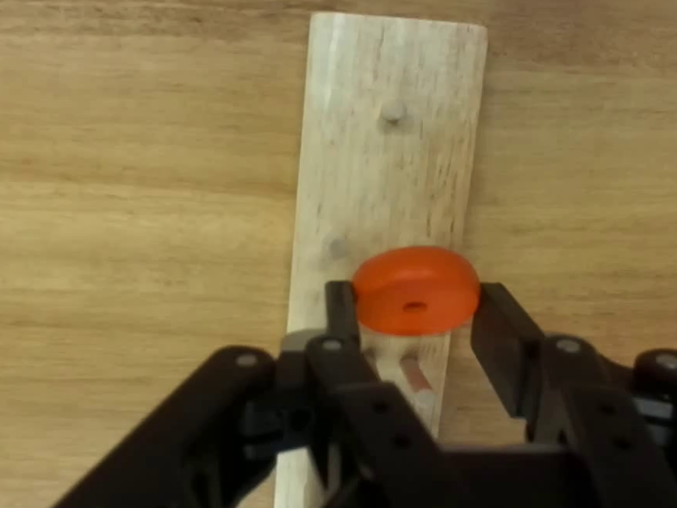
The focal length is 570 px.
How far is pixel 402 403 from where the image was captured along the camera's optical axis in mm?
99

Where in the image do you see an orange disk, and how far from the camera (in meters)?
(425, 270), 0.153 meters

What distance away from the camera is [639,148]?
0.639ft

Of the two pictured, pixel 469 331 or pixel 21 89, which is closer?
pixel 21 89

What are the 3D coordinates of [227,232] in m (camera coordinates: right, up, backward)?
(-0.037, 0.007, -0.188)

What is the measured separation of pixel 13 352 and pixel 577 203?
0.647 ft

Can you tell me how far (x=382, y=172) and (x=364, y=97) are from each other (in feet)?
0.077

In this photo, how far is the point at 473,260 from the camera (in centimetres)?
19.7

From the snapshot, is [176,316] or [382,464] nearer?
[382,464]

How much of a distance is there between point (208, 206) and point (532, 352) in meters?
0.109

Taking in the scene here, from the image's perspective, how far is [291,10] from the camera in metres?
0.178

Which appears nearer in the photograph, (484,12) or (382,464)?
(382,464)

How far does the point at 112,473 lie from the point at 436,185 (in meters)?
0.128

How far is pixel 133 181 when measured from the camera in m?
0.183

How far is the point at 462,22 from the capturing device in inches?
7.20

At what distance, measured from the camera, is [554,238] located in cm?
19.8

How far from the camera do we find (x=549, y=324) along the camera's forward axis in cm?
20.3

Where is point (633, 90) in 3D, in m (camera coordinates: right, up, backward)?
(0.096, 0.053, -0.191)
